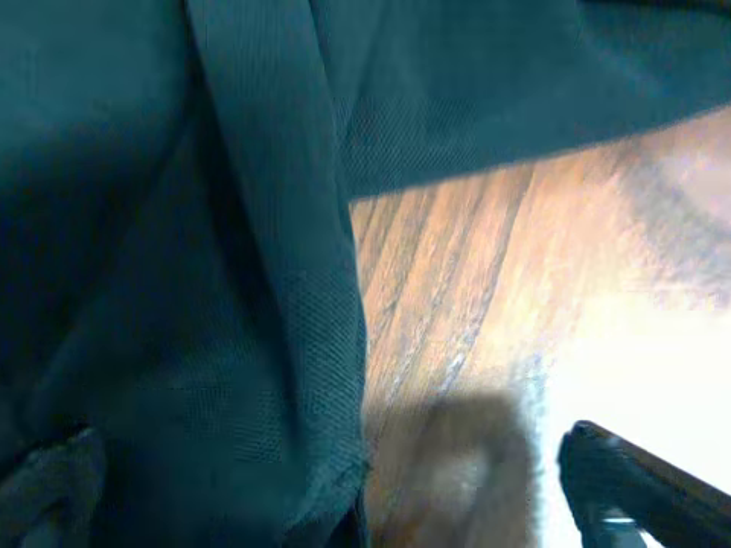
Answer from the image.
1. How do point (463, 490) and point (654, 58) compare, which is closer to the camera?
Point (463, 490).
2. Give the depth of point (0, 331) relative to the camera.
11 cm.
3. Camera distance of point (428, 376)?
11 cm.
4. Is point (689, 133) located more distant from the camera compared to point (81, 194)?
Yep.
5. Guess how far point (239, 384) is from the lens.
10 cm.
